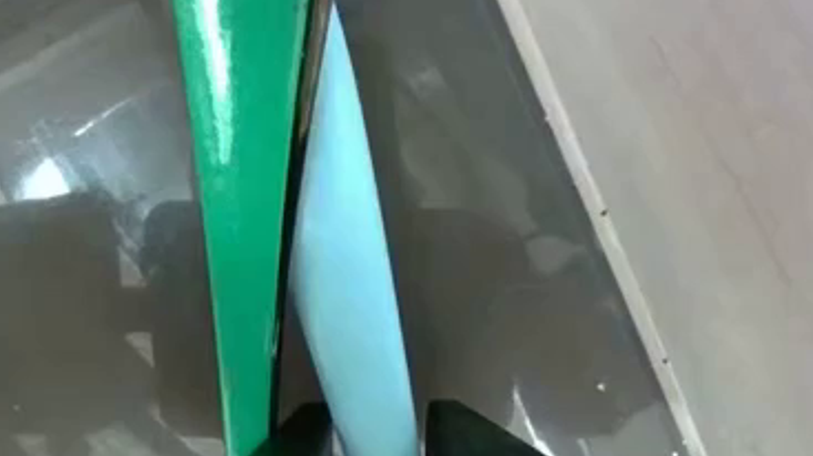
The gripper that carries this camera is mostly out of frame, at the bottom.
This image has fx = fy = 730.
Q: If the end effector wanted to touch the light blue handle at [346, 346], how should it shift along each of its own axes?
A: 0.8 centimetres left, 2.2 centimetres up and 1.4 centimetres back.
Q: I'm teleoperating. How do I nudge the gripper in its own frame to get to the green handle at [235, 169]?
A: 2.0 centimetres left, 4.4 centimetres up and 1.9 centimetres back.
